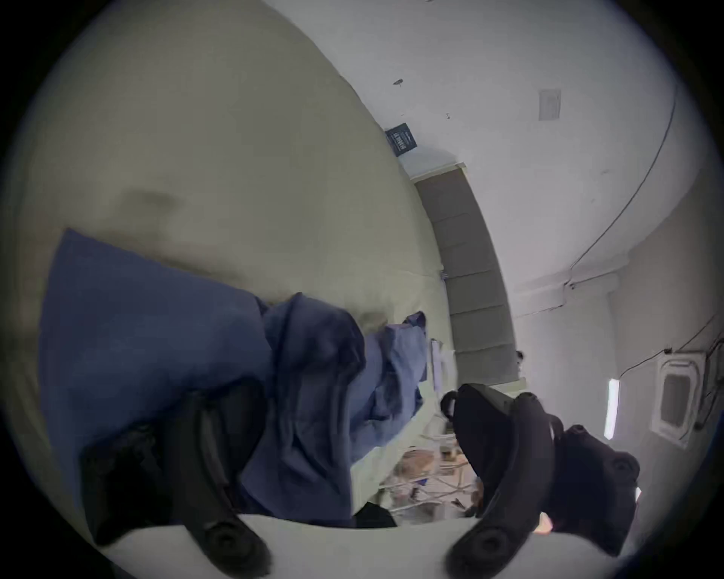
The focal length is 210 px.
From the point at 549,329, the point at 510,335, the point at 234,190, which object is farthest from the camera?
the point at 549,329

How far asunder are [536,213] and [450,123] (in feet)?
4.521

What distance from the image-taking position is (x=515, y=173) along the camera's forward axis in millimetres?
1091

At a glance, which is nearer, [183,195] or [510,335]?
[183,195]

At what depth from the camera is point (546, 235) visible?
1858mm

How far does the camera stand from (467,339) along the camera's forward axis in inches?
31.51

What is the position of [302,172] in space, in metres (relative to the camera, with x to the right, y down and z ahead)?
(-0.064, -0.128, 0.203)

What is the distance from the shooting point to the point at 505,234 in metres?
1.870

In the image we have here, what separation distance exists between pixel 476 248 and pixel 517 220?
129.6 centimetres

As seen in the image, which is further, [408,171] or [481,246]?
[408,171]

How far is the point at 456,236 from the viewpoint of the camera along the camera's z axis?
3.045ft

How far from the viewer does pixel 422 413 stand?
0.464 m

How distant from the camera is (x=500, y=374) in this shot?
70.9 centimetres

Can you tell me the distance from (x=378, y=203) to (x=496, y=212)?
1.655 metres

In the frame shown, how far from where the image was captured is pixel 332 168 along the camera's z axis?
0.265m

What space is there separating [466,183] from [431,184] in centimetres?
19.5

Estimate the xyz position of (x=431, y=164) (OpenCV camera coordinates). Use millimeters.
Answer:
(407, -747, 1087)

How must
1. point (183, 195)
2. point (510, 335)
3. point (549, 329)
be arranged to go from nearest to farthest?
point (183, 195) < point (510, 335) < point (549, 329)

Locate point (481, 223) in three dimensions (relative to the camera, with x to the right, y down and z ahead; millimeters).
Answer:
(572, -322, 894)

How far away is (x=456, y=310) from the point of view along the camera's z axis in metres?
0.847

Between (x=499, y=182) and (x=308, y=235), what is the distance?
159.6 cm

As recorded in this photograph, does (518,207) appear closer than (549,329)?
Yes

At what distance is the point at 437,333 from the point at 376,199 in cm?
46.1
